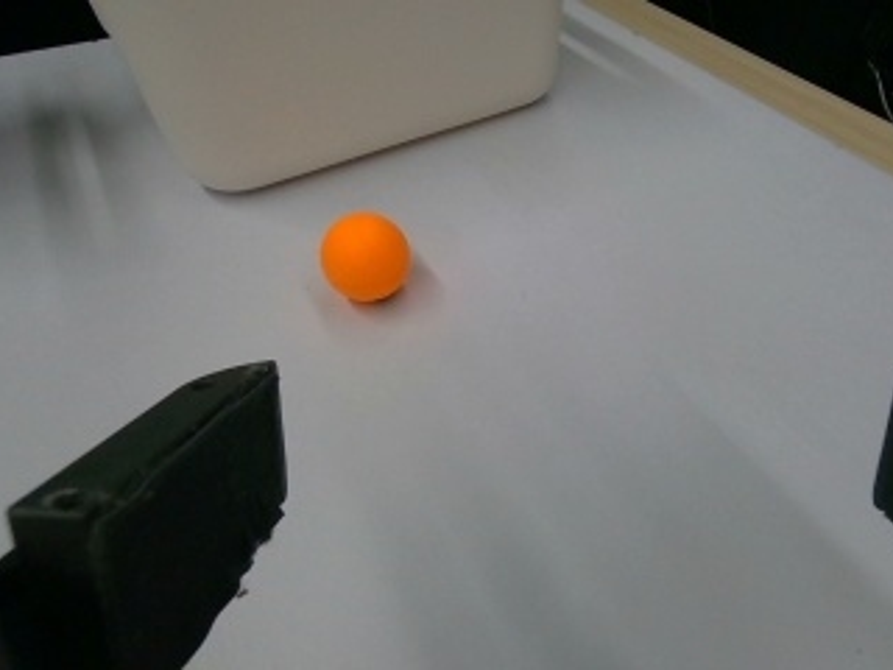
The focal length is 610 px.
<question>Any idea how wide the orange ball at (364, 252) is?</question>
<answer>1.5 inches</answer>
